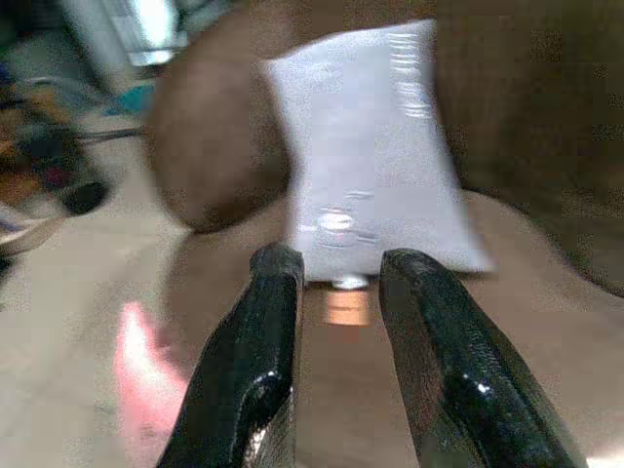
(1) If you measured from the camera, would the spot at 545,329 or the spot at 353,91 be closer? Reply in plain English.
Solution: The closer one is the spot at 545,329.
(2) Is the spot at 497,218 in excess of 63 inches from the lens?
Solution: nope
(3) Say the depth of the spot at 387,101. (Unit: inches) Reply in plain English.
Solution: Close to 22.2 inches.
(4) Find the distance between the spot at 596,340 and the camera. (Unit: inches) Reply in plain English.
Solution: 18.5 inches.
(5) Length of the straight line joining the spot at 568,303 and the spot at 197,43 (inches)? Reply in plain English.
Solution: roughly 28.8 inches
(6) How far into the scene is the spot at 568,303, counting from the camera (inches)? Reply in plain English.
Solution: 20.0 inches.
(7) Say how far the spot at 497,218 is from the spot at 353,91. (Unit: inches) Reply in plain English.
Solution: About 12.7 inches.
